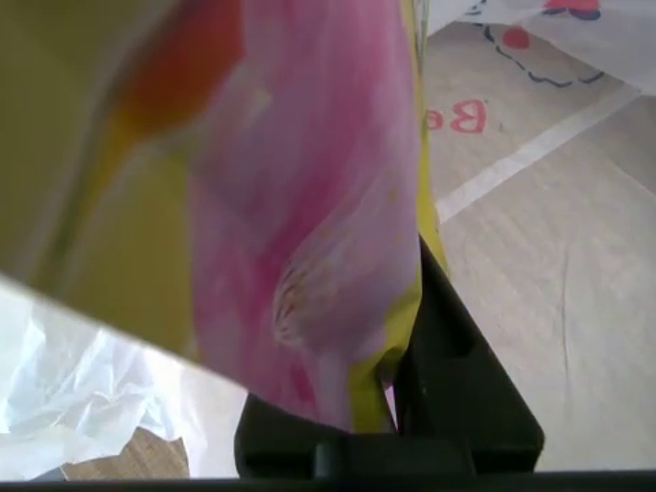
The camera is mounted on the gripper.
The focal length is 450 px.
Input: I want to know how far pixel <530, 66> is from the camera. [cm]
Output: 21.3cm
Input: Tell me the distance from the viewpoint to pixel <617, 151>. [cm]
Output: 20.2cm
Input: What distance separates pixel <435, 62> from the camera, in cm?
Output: 21.1cm
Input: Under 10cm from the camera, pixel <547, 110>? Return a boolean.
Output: false
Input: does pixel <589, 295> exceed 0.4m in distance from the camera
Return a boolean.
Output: false
